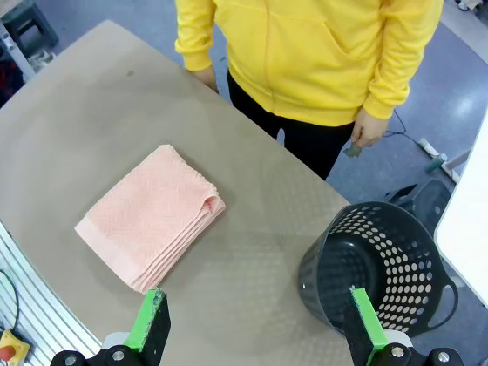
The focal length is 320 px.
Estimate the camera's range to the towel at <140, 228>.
58.9 cm
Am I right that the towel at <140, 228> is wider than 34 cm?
Nope
